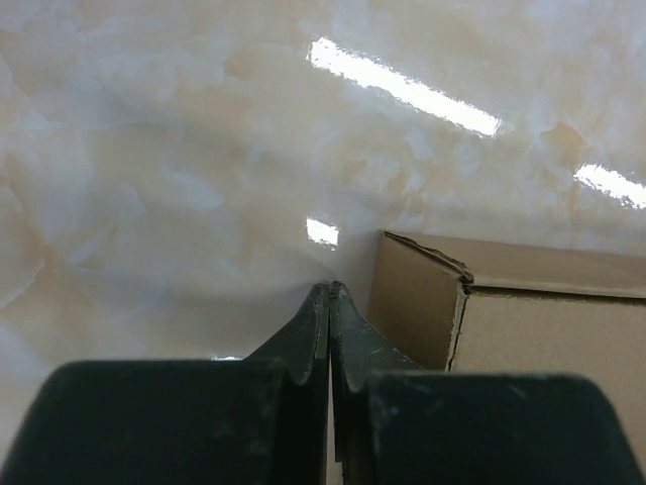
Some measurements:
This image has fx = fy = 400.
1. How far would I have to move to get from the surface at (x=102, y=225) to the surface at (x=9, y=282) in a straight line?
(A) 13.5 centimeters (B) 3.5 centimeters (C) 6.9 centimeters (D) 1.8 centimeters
(B) 3.5 centimeters
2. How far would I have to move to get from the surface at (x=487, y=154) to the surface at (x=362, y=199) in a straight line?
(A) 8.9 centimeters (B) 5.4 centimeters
(B) 5.4 centimeters
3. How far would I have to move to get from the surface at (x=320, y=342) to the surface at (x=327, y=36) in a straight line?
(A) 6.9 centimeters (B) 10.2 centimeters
(B) 10.2 centimeters
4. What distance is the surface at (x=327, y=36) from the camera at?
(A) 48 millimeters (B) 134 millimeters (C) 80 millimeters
(B) 134 millimeters
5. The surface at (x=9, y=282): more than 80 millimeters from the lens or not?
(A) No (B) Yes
(B) Yes
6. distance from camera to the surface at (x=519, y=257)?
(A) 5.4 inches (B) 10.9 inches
(A) 5.4 inches
